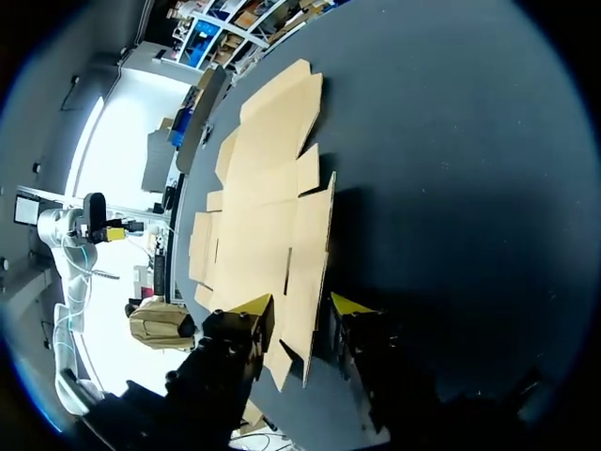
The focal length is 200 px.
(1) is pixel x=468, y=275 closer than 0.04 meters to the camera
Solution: no
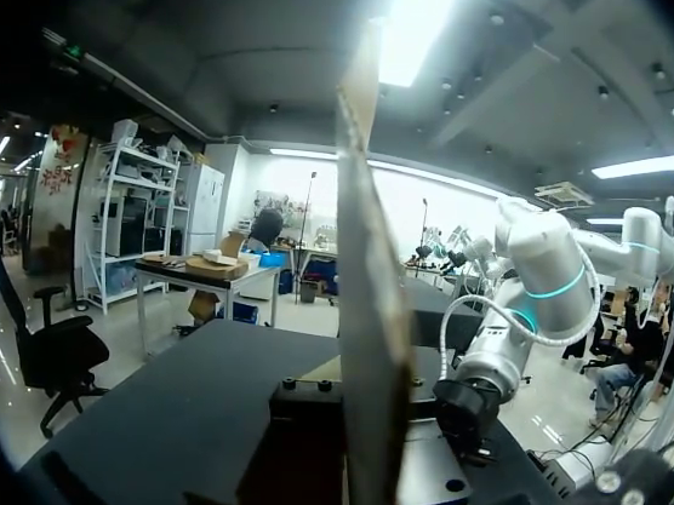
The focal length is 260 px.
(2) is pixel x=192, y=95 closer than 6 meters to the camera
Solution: yes
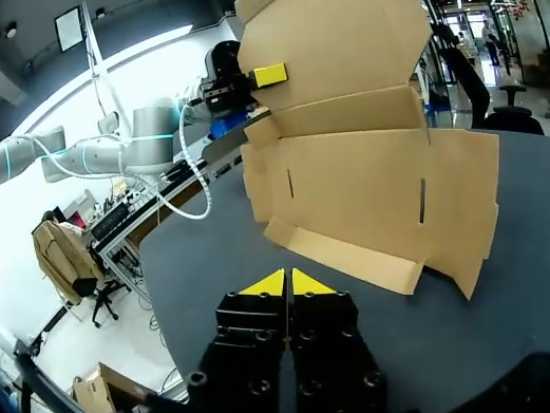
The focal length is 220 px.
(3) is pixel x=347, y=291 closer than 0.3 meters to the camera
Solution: yes
